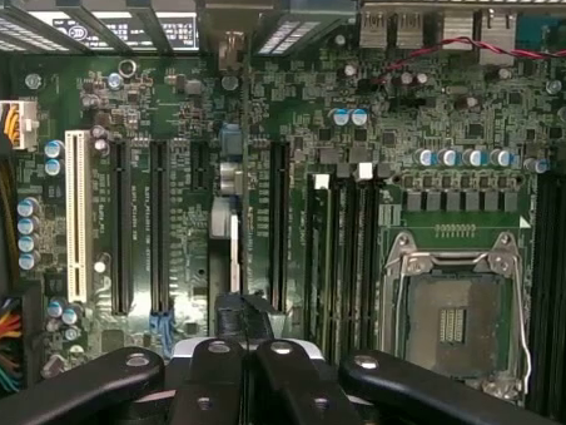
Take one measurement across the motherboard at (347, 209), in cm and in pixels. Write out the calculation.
Physical size ≈ 27.4 cm
Opposite edges: (20, 192), (536, 219)
Size in the image = √((536 − 20)² + (219 − 192)²) = 517 px
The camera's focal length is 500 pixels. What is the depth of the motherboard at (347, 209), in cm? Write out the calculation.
Distance from the camera = focal length × physical size / size in the image = 500 × 27.4 / 517 = 26.5 cm
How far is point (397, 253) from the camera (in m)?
0.261
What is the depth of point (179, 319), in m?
0.261
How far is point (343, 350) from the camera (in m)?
0.263
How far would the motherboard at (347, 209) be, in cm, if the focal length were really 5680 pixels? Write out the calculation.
Distance from the camera = focal length × physical size / size in the image = 5680 × 27.4 / 517 = 301.0 cm
